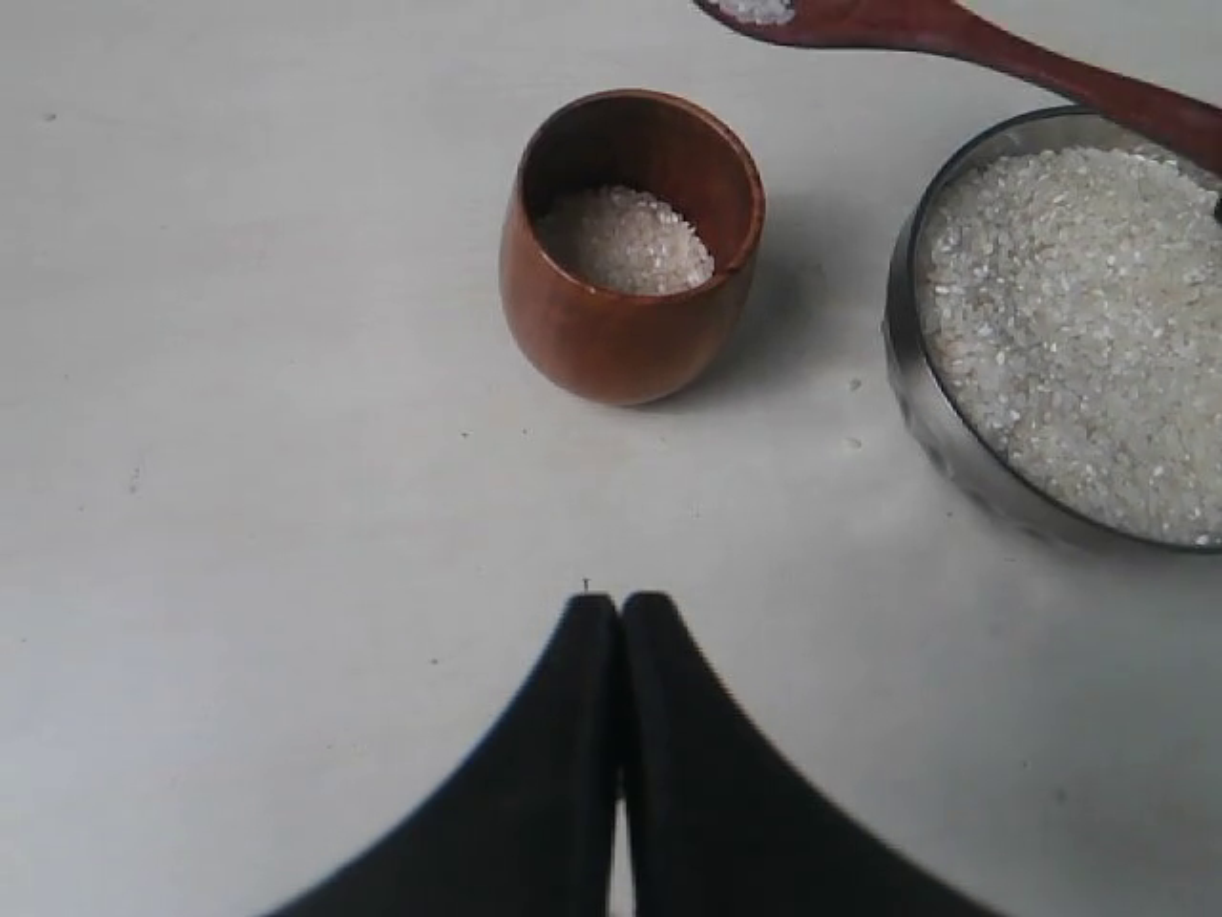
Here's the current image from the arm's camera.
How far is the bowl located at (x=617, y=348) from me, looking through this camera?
10.1 in
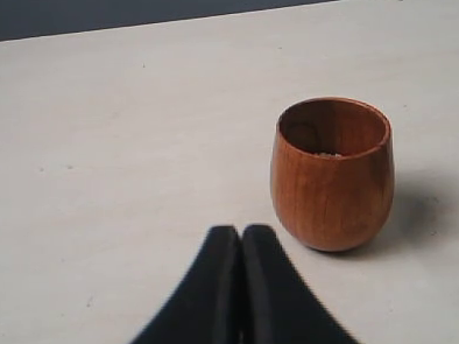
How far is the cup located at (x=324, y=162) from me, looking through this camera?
12.3 in
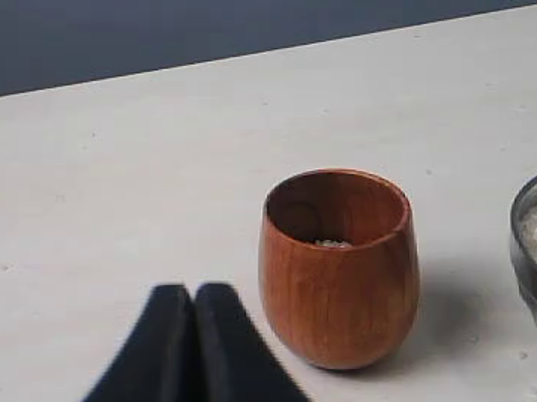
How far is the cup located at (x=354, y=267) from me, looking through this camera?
12.5 in
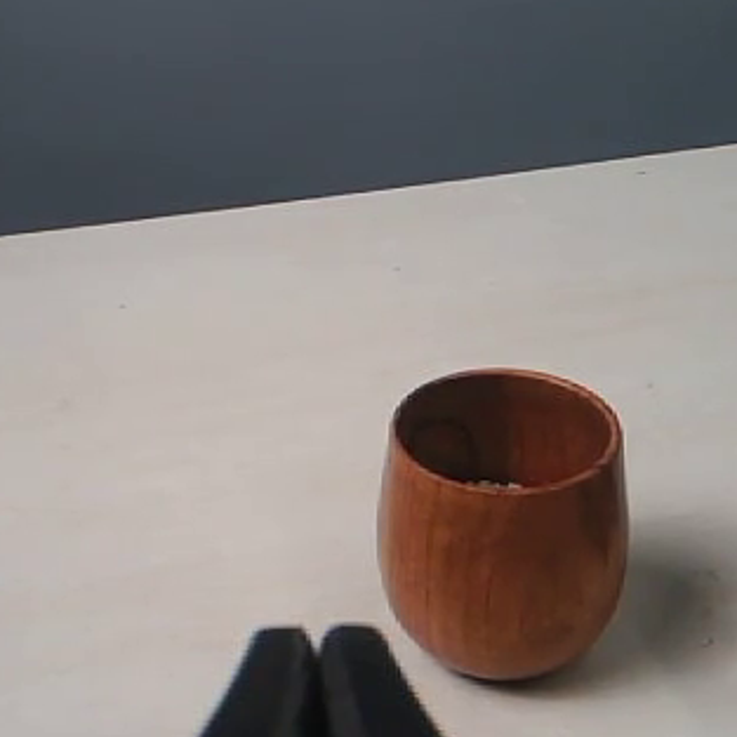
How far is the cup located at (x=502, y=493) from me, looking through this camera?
12.3 in
